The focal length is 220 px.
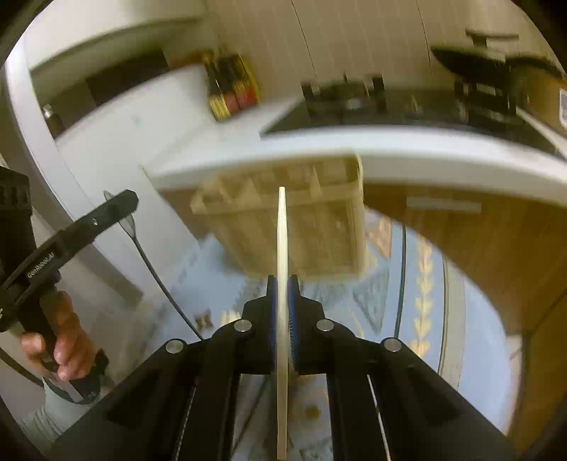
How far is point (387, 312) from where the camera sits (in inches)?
8.79

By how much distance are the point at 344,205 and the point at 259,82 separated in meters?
0.86

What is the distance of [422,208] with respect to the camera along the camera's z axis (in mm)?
318

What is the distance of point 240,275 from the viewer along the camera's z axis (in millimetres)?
338

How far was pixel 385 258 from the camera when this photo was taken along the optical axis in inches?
10.75

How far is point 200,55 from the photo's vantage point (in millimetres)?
601

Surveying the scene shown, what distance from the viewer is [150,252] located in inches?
21.88

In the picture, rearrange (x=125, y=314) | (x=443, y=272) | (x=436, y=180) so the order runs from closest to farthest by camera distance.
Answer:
(x=443, y=272)
(x=436, y=180)
(x=125, y=314)

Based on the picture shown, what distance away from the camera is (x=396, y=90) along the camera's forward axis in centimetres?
49.8

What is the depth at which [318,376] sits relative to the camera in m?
0.20

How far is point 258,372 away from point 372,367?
4.2 centimetres

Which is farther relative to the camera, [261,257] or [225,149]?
[225,149]

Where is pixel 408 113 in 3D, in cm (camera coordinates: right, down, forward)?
(23.6, -22.1, 31.7)

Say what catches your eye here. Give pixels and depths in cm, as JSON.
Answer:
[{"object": "beige slotted utensil holder", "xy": [319, 231], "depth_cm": 21.8}]

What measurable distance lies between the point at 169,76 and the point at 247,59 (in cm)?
36.3

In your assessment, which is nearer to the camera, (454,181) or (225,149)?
(454,181)

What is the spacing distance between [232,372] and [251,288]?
26.3 centimetres

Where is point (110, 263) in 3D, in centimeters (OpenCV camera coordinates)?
(-45.1, 8.6, 43.7)
